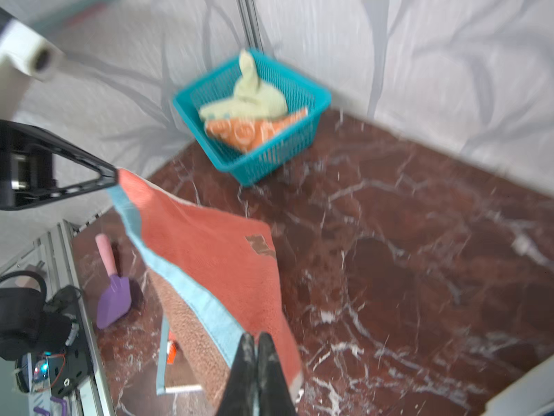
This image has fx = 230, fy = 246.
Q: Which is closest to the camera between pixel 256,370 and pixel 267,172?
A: It looks like pixel 256,370 is nearer.
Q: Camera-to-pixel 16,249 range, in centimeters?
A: Around 55.1 cm.
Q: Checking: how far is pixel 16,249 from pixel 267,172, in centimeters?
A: I'd say 69.2 cm.
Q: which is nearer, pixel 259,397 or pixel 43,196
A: Pixel 259,397 is the nearer one.
